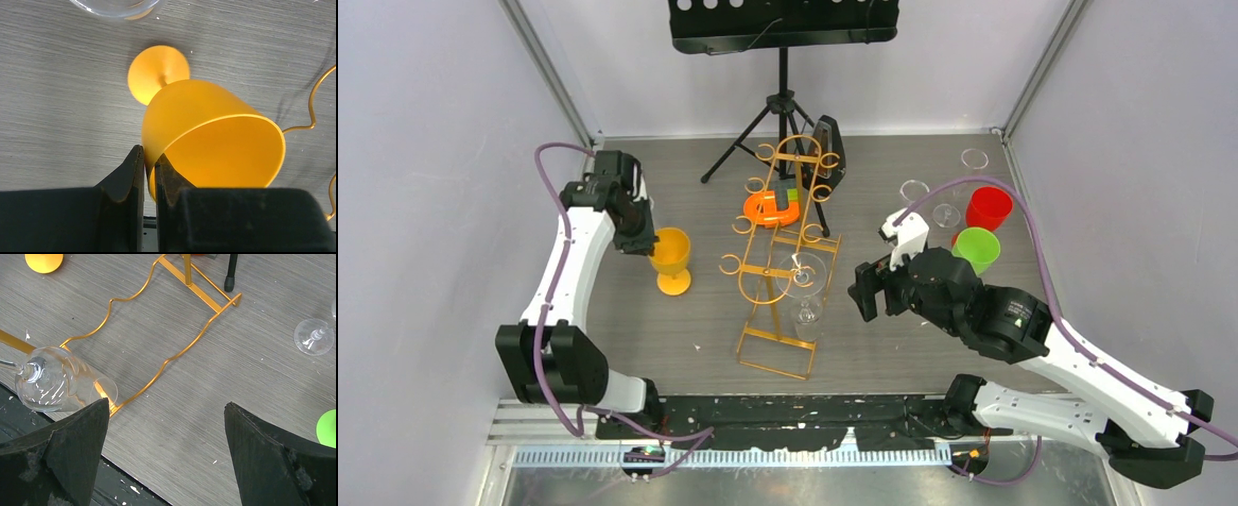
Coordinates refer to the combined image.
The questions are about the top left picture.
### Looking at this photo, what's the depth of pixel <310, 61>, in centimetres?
30.0 centimetres

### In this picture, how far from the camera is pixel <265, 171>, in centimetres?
14.6 centimetres

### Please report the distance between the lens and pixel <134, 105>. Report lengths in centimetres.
30.2 centimetres

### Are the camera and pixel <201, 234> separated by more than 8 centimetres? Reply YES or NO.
NO

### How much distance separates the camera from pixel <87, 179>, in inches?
13.8 inches

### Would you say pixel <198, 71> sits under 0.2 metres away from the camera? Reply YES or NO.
NO

